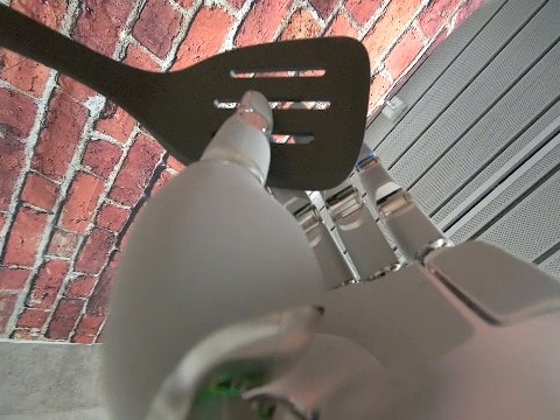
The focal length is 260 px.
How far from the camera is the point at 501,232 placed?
3.525 ft

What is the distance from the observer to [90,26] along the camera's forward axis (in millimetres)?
487

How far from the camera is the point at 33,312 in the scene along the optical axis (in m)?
0.860

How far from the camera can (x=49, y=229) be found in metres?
0.725

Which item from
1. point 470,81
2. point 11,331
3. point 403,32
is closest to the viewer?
point 403,32

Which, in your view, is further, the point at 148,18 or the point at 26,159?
the point at 26,159

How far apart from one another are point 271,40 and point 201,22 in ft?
0.434

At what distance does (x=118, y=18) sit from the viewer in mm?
487

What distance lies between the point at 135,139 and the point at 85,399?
0.814m

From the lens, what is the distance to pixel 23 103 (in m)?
0.545

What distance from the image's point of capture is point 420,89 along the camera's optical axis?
1.625 m

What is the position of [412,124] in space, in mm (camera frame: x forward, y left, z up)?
(1610, -866, 513)

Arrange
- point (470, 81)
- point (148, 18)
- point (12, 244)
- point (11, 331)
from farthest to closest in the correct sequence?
point (470, 81) → point (11, 331) → point (12, 244) → point (148, 18)

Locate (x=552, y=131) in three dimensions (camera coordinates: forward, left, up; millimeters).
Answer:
(1004, -1186, 317)

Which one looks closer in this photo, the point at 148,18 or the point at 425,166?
the point at 148,18

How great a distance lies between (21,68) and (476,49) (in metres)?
1.848

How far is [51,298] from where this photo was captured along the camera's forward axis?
0.853 m

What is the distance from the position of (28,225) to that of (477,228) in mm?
1633

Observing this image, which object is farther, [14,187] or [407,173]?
[407,173]

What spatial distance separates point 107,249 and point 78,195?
0.589ft

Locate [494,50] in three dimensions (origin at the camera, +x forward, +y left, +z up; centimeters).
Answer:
(125.6, -112.5, 76.9)

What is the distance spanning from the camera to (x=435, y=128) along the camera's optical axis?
1471 mm

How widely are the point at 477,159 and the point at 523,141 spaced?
0.190 metres
